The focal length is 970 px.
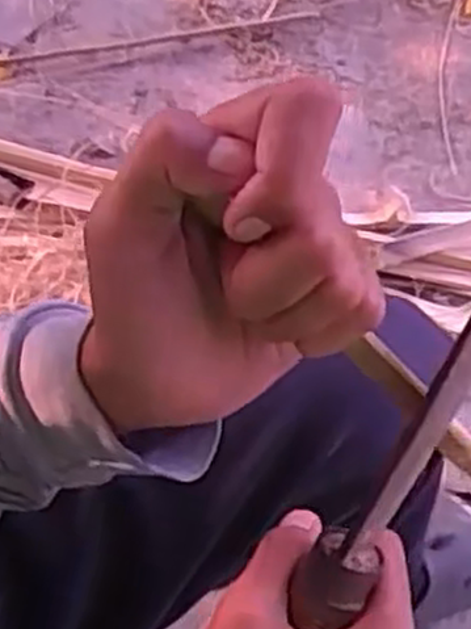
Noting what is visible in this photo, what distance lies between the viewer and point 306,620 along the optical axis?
0.360 meters

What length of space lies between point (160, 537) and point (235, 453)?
0.065 meters

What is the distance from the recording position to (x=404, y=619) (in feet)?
1.195

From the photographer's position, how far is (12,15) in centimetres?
139.4

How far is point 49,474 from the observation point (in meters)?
0.376

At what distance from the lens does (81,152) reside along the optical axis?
1255 mm

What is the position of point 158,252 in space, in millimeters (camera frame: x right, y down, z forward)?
(-23, -18, 284)

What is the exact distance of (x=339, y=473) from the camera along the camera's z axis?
1.654 feet

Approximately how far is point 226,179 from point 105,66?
114.1cm

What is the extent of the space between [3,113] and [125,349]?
1.071 metres

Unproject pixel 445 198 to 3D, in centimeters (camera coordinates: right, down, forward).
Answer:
(26.8, -14.8, 126.8)

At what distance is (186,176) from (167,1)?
1257mm

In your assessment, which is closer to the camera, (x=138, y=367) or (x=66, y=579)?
(x=138, y=367)

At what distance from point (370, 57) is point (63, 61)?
43.5 centimetres

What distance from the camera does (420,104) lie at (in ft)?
4.452

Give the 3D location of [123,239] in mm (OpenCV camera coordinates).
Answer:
(-33, -22, 285)

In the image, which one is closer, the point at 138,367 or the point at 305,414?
the point at 138,367

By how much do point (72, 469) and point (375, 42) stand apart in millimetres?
1168

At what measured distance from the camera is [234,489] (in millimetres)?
508

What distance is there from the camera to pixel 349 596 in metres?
0.358
